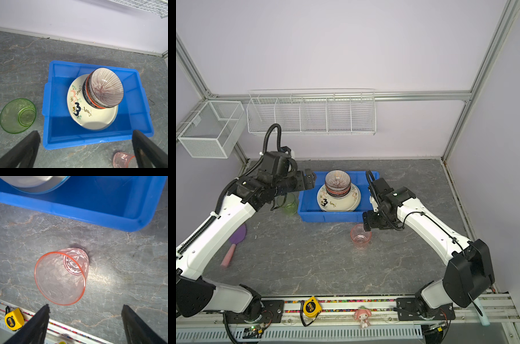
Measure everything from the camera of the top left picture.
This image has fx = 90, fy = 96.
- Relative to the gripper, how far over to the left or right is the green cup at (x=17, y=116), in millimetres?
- left 222 mm
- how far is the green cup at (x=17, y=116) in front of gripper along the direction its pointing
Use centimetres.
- 17.9 cm
